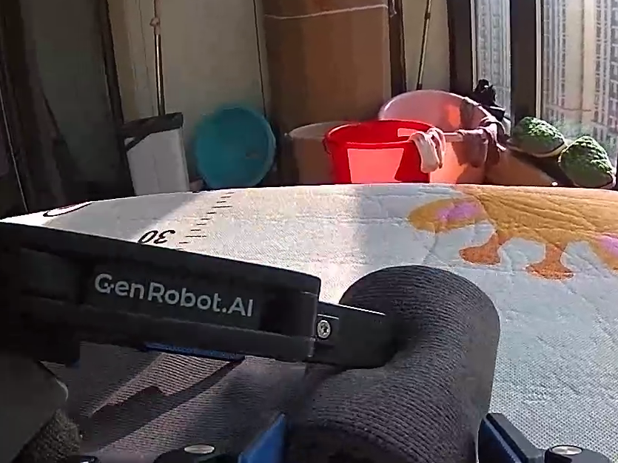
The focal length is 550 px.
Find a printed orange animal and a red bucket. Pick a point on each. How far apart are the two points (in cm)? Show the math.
Printed orange animal: pixel (554, 220), depth ≈ 41.8 cm
Red bucket: pixel (369, 152), depth ≈ 151.5 cm
Offset in the image plane ≈ 37.2 cm
Depth offset = 151.5 − 41.8 = 109.7 cm
Distance = √(offset in the image plane² + depth offset²) = √(37.2² + 109.7²) = 115.8 cm
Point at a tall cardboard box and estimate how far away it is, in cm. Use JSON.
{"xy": [324, 26], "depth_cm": 190.2}
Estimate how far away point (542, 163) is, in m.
1.613
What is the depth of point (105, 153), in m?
2.151
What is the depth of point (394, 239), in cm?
40.5
